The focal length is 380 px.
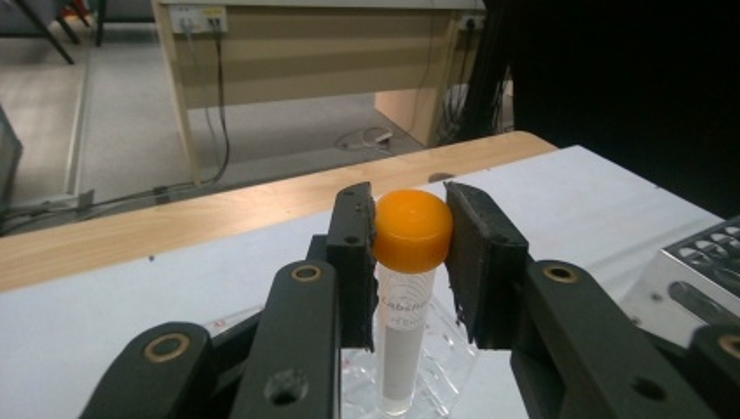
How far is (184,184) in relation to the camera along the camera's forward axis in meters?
1.56

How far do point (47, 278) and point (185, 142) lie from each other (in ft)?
4.17

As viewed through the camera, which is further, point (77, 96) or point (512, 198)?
point (77, 96)

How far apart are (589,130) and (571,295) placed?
1324 mm

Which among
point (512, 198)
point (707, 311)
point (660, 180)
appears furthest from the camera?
point (660, 180)

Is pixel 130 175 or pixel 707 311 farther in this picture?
pixel 130 175

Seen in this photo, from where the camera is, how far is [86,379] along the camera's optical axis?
9.26 inches

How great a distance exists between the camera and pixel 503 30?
4.500 ft

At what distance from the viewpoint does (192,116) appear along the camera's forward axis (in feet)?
4.69

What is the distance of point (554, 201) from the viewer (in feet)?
1.49

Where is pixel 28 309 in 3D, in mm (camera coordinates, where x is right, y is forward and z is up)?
(-245, 270, -72)

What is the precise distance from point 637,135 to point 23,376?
4.216 ft

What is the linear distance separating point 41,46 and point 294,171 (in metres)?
2.57

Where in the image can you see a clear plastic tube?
[402,344]

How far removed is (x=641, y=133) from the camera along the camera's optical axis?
1.03 metres

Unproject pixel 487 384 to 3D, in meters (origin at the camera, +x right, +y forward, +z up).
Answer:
(0.081, 0.258, -0.120)

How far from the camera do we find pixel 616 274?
14.15 inches

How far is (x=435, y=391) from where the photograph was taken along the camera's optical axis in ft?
0.82
